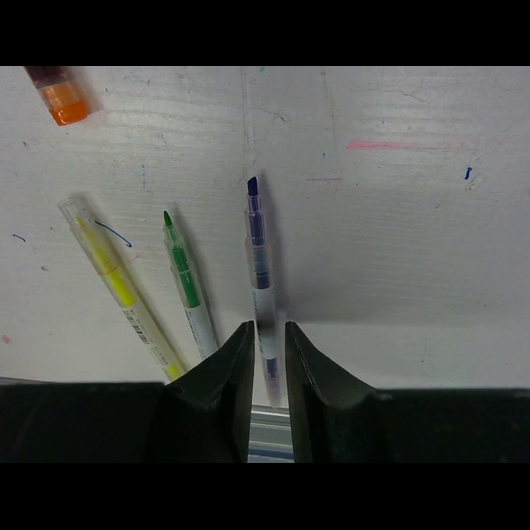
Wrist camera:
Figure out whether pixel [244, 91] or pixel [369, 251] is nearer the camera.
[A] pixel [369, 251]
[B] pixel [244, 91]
[B] pixel [244, 91]
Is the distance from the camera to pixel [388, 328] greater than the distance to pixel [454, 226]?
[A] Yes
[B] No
[A] Yes
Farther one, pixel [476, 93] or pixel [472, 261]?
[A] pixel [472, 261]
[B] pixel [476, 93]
[A] pixel [472, 261]
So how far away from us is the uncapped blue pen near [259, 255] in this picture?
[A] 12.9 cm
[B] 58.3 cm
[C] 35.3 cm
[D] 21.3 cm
[A] 12.9 cm
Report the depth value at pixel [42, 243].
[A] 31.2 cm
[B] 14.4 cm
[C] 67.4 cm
[B] 14.4 cm
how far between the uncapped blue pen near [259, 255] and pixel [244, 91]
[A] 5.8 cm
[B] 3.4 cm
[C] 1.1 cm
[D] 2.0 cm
[A] 5.8 cm
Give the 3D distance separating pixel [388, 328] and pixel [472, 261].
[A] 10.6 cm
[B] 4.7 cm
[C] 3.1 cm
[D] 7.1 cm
[B] 4.7 cm
